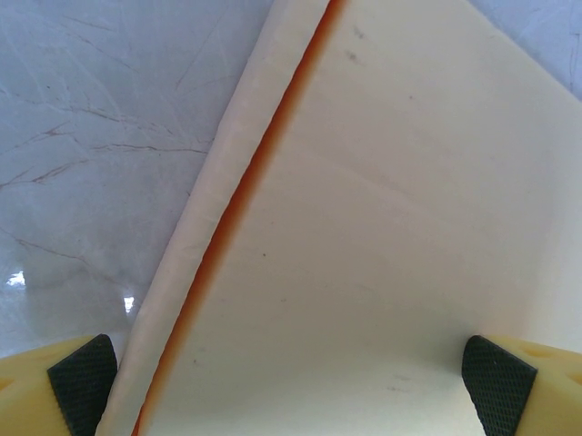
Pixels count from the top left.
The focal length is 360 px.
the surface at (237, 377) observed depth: 10.8 cm.
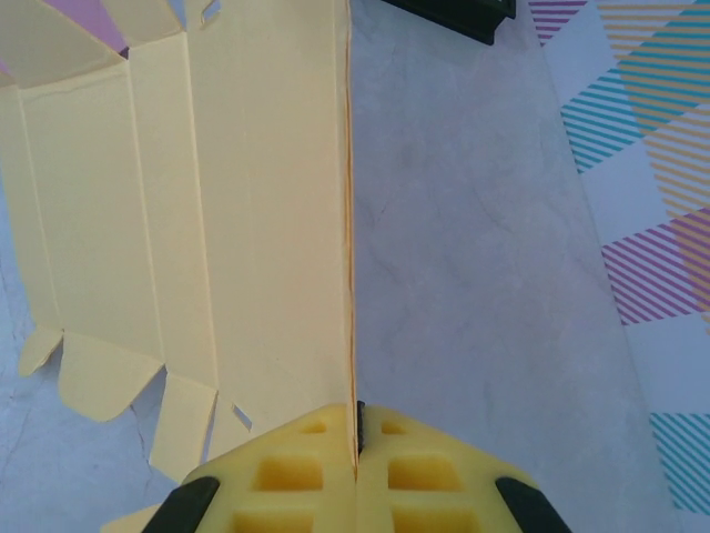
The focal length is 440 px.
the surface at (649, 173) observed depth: 42.2 cm.
